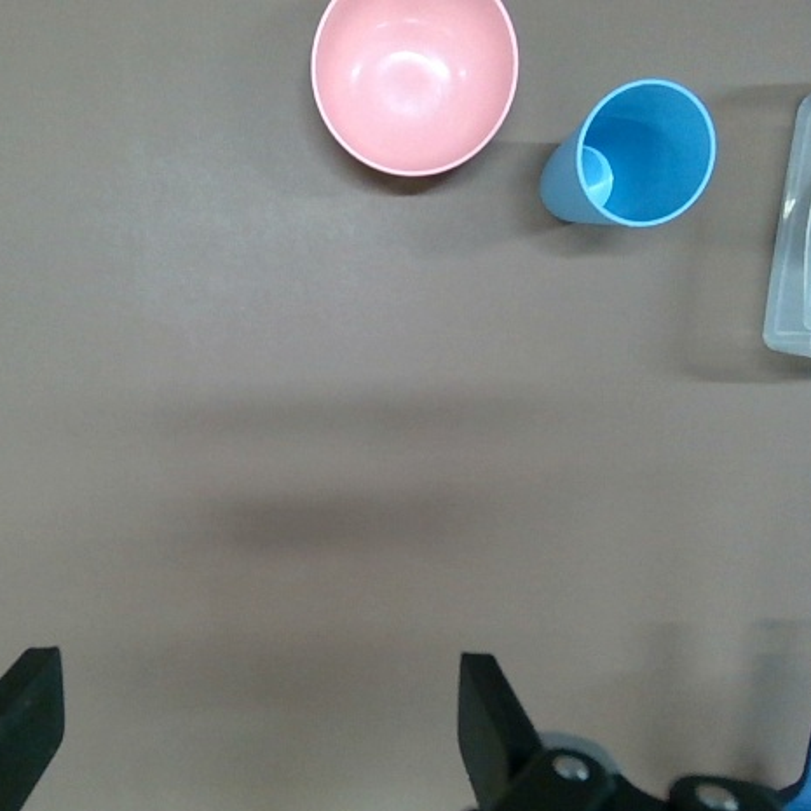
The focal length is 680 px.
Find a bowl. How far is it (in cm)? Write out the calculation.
Location: (414, 77)
Opposite edges: (314, 88), (515, 88)
Span in the image = 515 - 314 = 201 px
Actual span ~ 13.2 cm
Distance = focal length * actual span / span in the image = 680 * 13.2 / 201 = 44.7 cm
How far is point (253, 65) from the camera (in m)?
0.48
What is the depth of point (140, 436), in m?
0.53
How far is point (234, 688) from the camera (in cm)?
57.2
